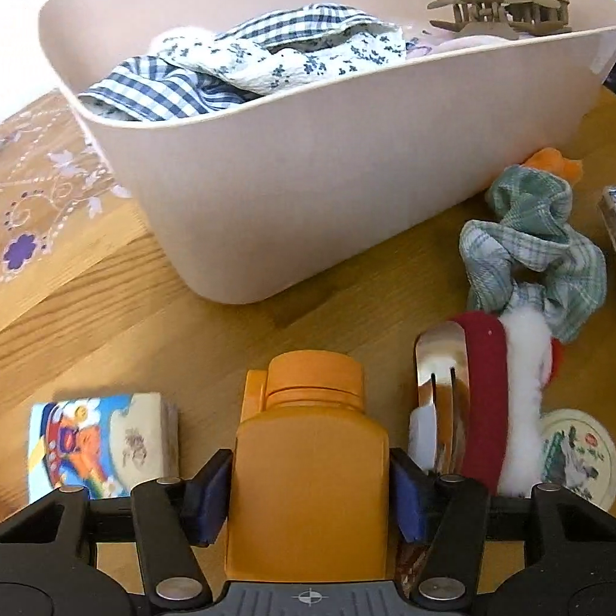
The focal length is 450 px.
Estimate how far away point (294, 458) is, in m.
0.117
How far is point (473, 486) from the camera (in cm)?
9.6
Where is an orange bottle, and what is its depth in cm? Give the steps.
Position in the image: (310, 463)
Edge pixels: (233, 465), (388, 468)
Apparent size = √((388 − 233)² + (468 − 465)²) = 155 px
True size ≈ 4.1 cm
Distance = focal length × true size ÷ apparent size = 450 × 4.1 ÷ 155 = 11.9 cm
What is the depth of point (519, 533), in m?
0.088
